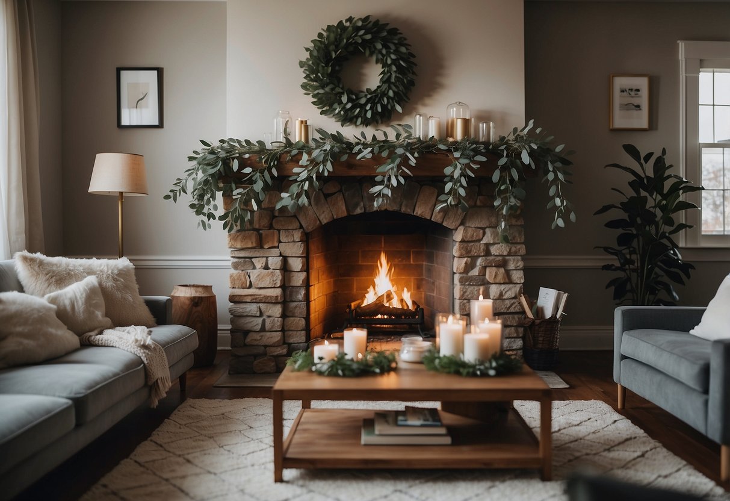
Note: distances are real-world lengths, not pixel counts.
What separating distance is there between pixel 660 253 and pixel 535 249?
2.68 ft

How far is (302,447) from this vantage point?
191cm

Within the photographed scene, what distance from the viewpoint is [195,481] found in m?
1.89

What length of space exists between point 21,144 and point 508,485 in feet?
10.9

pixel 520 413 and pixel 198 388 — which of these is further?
pixel 198 388

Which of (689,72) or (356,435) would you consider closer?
(356,435)

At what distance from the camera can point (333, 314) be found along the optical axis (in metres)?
4.03

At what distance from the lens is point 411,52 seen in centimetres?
338

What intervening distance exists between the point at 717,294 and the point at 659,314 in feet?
0.87

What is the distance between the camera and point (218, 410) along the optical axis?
8.80 feet

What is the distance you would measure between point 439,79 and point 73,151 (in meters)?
2.74

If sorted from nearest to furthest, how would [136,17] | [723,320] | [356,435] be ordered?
[356,435], [723,320], [136,17]

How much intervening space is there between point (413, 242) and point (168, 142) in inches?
77.9

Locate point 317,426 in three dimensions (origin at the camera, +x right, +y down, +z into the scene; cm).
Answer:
(-19, 70, 211)

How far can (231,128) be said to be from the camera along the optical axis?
3412mm

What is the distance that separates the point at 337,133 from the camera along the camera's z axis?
3121 millimetres

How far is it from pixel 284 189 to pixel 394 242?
3.42ft

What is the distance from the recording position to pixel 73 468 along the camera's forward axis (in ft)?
6.63

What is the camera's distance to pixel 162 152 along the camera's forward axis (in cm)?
396

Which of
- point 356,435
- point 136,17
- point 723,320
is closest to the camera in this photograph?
point 356,435

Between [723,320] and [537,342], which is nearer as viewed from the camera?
[723,320]

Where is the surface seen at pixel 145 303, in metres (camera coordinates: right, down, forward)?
(-1.22, 0.30, 2.96)

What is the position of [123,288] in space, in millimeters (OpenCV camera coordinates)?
(-1269, 198, 2797)
